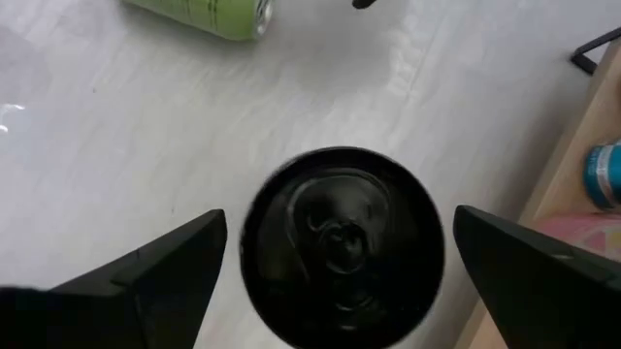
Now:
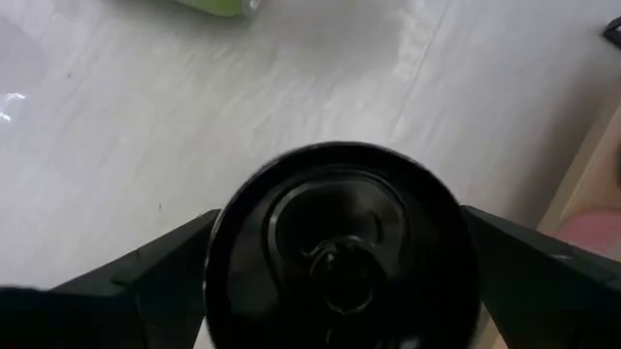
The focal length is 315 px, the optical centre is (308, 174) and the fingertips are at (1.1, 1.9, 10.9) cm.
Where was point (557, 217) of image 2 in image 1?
[531, 219]
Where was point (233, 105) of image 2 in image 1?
[241, 118]
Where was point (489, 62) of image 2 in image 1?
[474, 80]
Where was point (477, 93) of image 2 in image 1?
[464, 108]
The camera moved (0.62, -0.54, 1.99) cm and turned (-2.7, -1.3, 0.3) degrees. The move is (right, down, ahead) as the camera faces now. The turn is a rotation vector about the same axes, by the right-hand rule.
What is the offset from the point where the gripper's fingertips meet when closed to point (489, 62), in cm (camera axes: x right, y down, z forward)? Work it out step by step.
In image 1: (474, 80)
Lens distortion: small
Without the rotation = (474, 80) rotated by (2.7, 1.3, -0.3) degrees = (485, 61)
Parallax in x = 485 - 489 = -4 px, too small to triangulate
Depth by eye ≈ 24.2 cm
Right of the camera ≈ 14.1 cm
Down from the camera ≈ -8.7 cm
Offset = (right, down, depth) - fingertips = (14.1, -8.7, 24.2) - (1.1, 1.9, 10.9) = (13.0, -10.6, 13.3) cm
Would the fingertips close on that exact spot? no
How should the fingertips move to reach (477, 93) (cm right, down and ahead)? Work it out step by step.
In image 1: (464, 108)
Lens distortion: small
Without the rotation = (464, 108) rotated by (2.7, 1.3, -0.3) degrees = (474, 91)
Parallax in x = 474 - 477 = -3 px, too small to triangulate
Depth by eye ≈ 24.0 cm
Right of the camera ≈ 13.1 cm
Down from the camera ≈ -6.2 cm
Offset = (right, down, depth) - fingertips = (13.1, -6.2, 24.0) - (1.1, 1.9, 10.9) = (12.0, -8.1, 13.1) cm
Would the fingertips close on that exact spot? no
